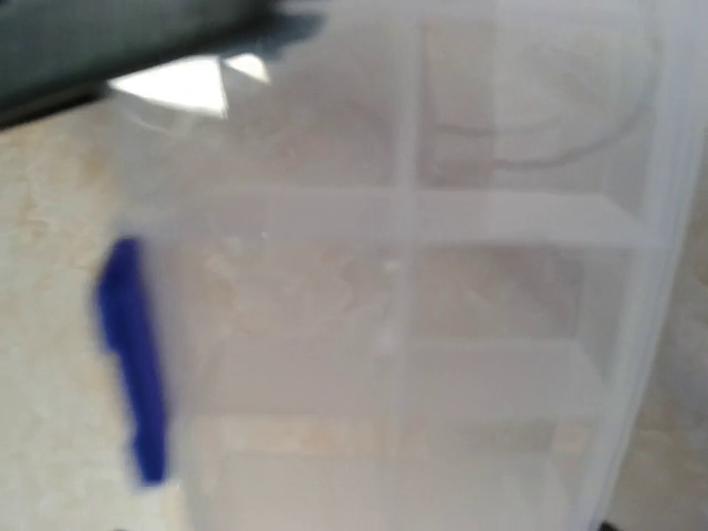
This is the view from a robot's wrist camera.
- Using depth, how far is the point at [101, 191] from the point at [82, 300] (centimeters)? Format: JSON
- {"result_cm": 6.6}
- For the log: distance between the point at [23, 205] and the point at [52, 306] (centimeters)? Format: JSON
- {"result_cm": 8.4}
- i need the depth for the point at [101, 191]
Report lengths in centimeters. Format: JSON
- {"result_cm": 30.6}
- Depth estimate for the point at [52, 306], please. Report lengths in centimeters. Format: JSON
- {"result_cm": 28.3}
- How far does the point at [655, 222] lie from the point of view of this shot (centimeters)? Format: JSON
- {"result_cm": 22.0}
- Am I right that the point at [687, 485] is closer to the camera than the point at [82, 300], or not? Format: JSON
- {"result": true}
- What's the depth of the point at [23, 205] in this frame (centimeters)? Format: JSON
- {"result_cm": 32.2}
- Give the 3D distance separating the point at [687, 485] and the point at [304, 436]. Report lengths in centimeters. Format: JSON
- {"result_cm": 14.8}
